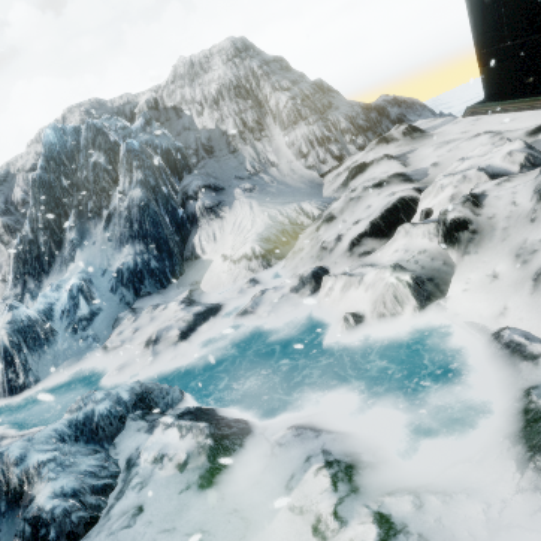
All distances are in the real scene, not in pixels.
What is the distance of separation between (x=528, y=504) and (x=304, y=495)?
191cm

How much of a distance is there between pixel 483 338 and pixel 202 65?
1504cm

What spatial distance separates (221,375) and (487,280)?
4381 millimetres

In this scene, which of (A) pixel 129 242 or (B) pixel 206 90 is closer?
(A) pixel 129 242

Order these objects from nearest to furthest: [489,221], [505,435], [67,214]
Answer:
[505,435]
[489,221]
[67,214]

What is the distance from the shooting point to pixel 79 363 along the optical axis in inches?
406

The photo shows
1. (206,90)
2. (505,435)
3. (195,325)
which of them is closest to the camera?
(505,435)

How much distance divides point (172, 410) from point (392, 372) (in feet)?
10.5

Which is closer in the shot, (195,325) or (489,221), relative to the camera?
(489,221)

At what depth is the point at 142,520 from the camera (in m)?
4.88

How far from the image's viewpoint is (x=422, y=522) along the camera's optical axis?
12.3 feet

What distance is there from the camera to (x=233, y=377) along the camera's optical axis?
7790 mm

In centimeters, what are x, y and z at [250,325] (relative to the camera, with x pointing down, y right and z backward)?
(104, -37, -889)

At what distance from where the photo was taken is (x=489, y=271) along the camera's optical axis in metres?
6.54

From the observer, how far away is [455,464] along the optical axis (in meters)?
4.32

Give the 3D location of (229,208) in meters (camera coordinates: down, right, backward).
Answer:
(-1.75, -1.18, -14.09)

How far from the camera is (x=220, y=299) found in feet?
34.9

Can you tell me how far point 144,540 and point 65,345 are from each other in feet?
23.5

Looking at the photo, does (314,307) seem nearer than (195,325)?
Yes

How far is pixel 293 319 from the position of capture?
848 centimetres

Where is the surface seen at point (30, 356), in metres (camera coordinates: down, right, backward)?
(1.91, -5.25, -10.41)

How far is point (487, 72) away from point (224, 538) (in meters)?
13.4

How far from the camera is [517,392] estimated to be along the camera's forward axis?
469 cm
